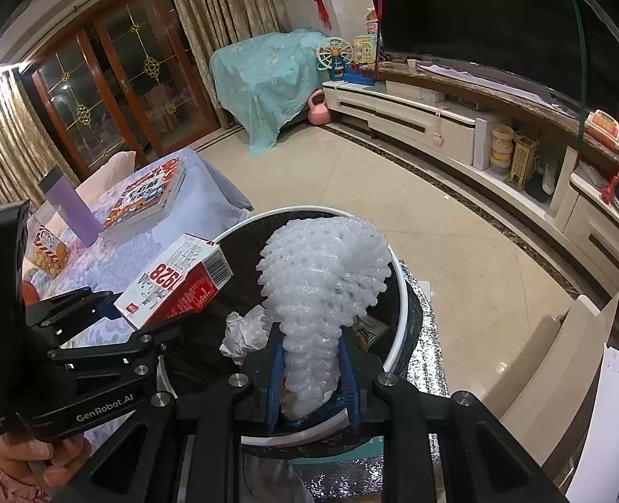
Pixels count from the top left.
Pixel (494, 200) lies at roughly 0.842m from the camera.
The distance of pixel (113, 99) from pixel (387, 403) is about 3.027m.
Looking through the camera, pixel (349, 267) is about 0.128m away.
In this photo, of pixel (113, 99) and pixel (387, 403), the one closer to the camera is pixel (387, 403).
Comparing pixel (415, 317) with pixel (111, 265), the nearer to the camera is pixel (415, 317).
The picture puts pixel (420, 214) at a depth of 0.927m.
The distance of pixel (111, 265) from pixel (415, 317) is about 0.429m.
